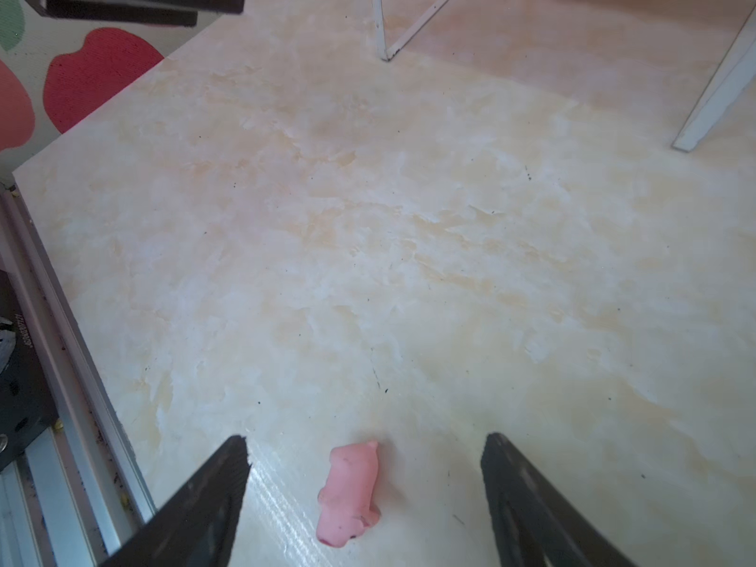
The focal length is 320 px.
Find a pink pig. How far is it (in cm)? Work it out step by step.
Pixel: (346, 494)
Opposite edges: (319, 494), (371, 494)
Apparent size = 371 − 319 = 52 px
Real size ≈ 2.8 cm
Distance = focal length × real size ÷ apparent size = 320 × 2.8 ÷ 52 = 17.2 cm
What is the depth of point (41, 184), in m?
0.390
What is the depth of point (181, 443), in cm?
22.1
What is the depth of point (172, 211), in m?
0.324
